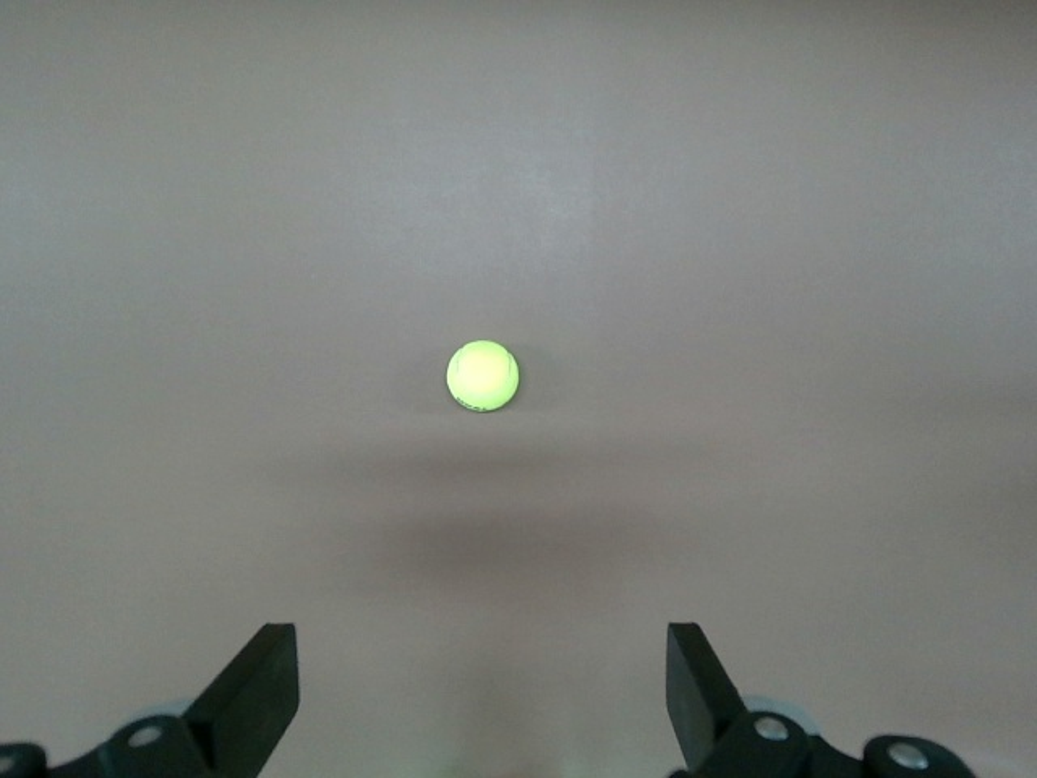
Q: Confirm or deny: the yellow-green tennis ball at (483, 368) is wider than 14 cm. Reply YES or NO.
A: NO
